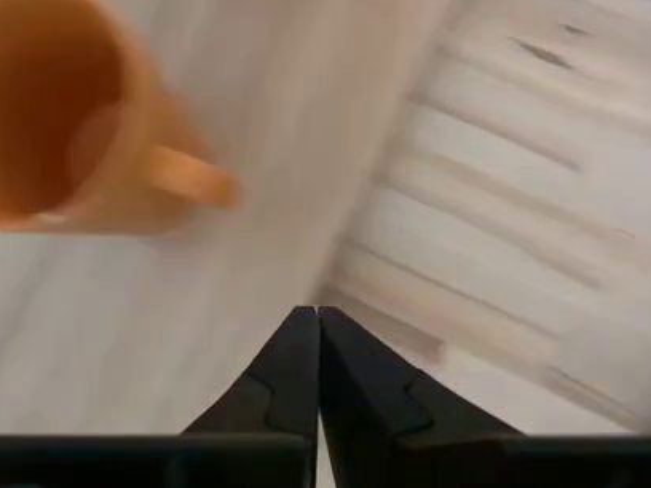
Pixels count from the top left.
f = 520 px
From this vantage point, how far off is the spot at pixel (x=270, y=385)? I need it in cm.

7.0 cm, roughly.

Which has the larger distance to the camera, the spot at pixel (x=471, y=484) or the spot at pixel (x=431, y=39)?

Looks like the spot at pixel (x=431, y=39).

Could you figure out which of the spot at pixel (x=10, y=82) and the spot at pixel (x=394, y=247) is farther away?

My answer is the spot at pixel (x=394, y=247).

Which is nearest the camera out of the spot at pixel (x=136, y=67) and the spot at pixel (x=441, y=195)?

The spot at pixel (x=136, y=67), it seems.

